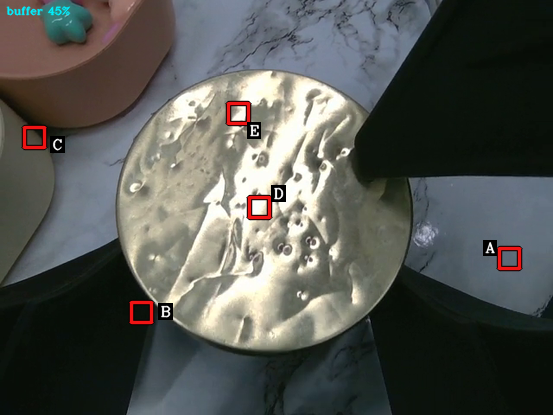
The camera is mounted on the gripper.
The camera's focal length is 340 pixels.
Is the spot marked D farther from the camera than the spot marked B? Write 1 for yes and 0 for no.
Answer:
0
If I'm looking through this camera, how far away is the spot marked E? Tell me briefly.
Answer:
Around 4 inches.
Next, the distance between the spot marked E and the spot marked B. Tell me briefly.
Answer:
That's roughly 3 inches.
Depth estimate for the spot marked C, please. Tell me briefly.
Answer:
Close to 5 inches.
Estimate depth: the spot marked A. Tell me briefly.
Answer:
I'd say 6 inches.
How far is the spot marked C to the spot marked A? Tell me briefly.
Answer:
Around 9 inches.
